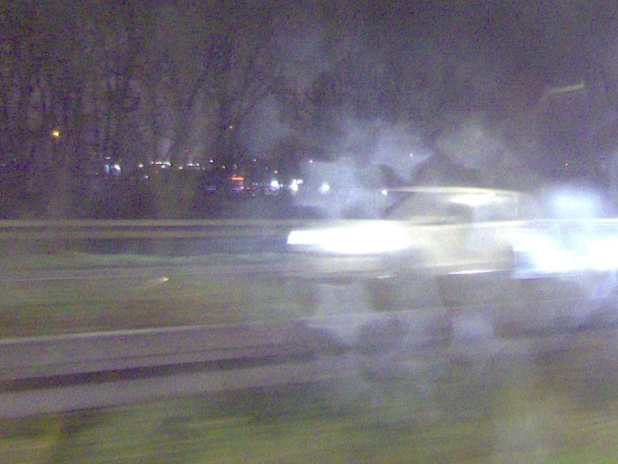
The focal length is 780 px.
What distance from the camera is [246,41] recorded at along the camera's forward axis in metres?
17.6

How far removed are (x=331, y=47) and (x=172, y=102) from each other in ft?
13.4

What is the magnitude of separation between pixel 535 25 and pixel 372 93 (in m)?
13.5

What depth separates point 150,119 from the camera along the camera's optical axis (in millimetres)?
18081

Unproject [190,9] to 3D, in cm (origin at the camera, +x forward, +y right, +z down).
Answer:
(1716, -252, -465)

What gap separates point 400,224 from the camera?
10972mm

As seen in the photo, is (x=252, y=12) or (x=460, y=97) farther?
(x=460, y=97)

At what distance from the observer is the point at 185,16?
56.0 feet

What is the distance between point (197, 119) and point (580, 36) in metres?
17.4

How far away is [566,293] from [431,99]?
2873 centimetres

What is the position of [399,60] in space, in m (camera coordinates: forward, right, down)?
(30.08, 3.56, -6.43)

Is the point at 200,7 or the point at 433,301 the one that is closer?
the point at 433,301

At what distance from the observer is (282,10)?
54.8 ft

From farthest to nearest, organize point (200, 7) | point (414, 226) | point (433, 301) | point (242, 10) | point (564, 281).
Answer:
1. point (242, 10)
2. point (200, 7)
3. point (414, 226)
4. point (564, 281)
5. point (433, 301)

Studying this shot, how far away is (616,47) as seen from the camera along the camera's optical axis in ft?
76.8

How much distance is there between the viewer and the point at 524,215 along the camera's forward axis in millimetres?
11767

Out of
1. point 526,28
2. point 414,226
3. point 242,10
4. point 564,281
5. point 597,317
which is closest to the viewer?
point 597,317

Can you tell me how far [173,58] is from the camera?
60.5 feet

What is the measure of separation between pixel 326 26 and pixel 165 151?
4.77 meters

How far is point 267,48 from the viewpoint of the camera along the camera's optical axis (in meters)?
17.8

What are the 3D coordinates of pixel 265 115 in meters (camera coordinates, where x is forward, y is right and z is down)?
(19.13, -1.03, -2.73)

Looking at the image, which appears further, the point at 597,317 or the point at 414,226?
the point at 414,226

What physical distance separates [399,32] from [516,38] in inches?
238
